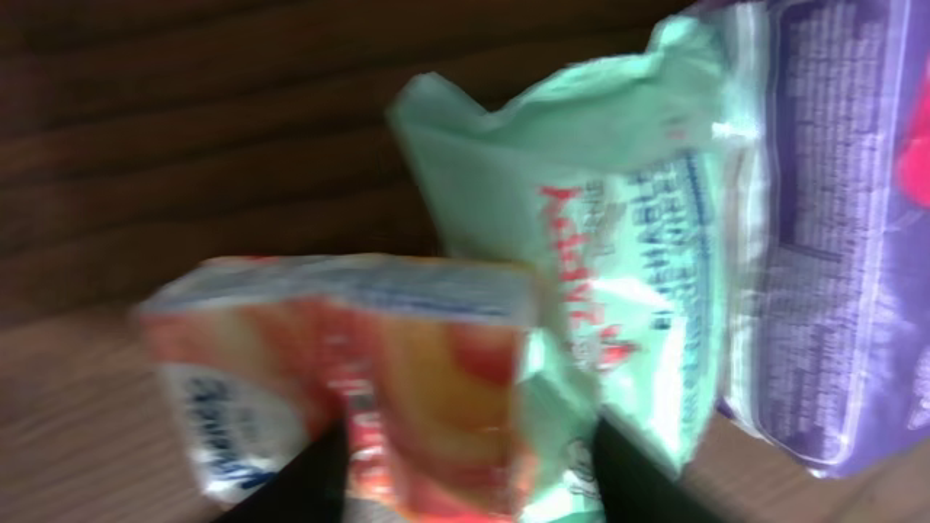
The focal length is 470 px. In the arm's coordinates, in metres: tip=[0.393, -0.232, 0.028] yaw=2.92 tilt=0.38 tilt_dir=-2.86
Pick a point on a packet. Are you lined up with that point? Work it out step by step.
Packet: pixel (573, 180)
Going straight down, the gripper lands at: (463, 428)
Gap right in the image ~ 0.020 m
Gap up in the image ~ 0.050 m
Image right, in the arm's axes = (cos(yaw), sin(yaw)) = (cos(2.92), sin(2.92)) = (-0.976, 0.220)
Image up, in the arm's axes = (-sin(yaw), cos(yaw)) = (-0.220, -0.976)
Move = gap right * image right + gap up * image up = 0.020 * (-0.976, 0.220) + 0.050 * (-0.220, -0.976) = (-0.031, -0.044) m
Goal = tip + move = (0.393, -0.232) + (-0.031, -0.044) = (0.362, -0.276) m
Distance to move = sqrt((-0.031)**2 + (-0.044)**2) = 0.054 m
Lined up (within 0.02 m)? 0.054 >= 0.02, so no
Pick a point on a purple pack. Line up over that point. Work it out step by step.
Purple pack: pixel (829, 372)
Going straight down, the gripper lands at: (463, 428)
Gap right in the image ~ 0.084 m
Gap up in the image ~ 0.006 m
Image right, in the arm's axes = (cos(yaw), sin(yaw)) = (cos(2.92), sin(2.92)) = (-0.976, 0.220)
Image up, in the arm's axes = (-sin(yaw), cos(yaw)) = (-0.220, -0.976)
Move = gap right * image right + gap up * image up = 0.084 * (-0.976, 0.220) + 0.006 * (-0.220, -0.976) = (-0.083, 0.013) m
Goal = tip + move = (0.393, -0.232) + (-0.083, 0.013) = (0.310, -0.219) m
Distance to move = sqrt((-0.083)**2 + 0.013**2) = 0.084 m
Lined up before moving (within 0.02 m)? 0.084 >= 0.02, so no
